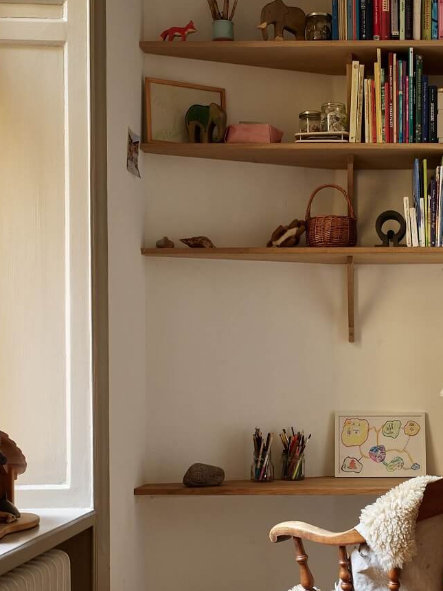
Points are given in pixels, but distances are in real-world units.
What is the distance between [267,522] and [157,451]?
19.2 inches

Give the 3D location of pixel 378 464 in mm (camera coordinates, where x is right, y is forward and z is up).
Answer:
(581, 3101, -623)

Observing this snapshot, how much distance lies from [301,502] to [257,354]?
58cm

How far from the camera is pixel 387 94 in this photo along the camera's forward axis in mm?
3035

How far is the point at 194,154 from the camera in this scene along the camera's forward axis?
121 inches

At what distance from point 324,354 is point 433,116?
3.08ft

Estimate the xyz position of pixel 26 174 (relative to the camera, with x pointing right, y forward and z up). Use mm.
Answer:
(-541, 2504, 333)

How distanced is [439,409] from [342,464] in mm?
428

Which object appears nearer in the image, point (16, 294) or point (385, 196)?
point (16, 294)

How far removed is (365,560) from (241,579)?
872mm

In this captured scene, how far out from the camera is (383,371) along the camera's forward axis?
3.20m

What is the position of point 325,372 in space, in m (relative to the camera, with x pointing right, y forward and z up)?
(0.39, 3.21, -0.29)

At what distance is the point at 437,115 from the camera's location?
303 cm

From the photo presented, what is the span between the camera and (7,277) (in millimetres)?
2476

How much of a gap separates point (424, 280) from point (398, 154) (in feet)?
1.61

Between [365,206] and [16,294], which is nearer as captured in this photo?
[16,294]

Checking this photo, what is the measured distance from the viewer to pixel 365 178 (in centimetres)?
328

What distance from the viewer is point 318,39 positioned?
3115 mm

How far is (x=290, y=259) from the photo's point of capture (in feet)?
10.4

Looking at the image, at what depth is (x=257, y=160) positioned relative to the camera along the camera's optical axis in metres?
3.21
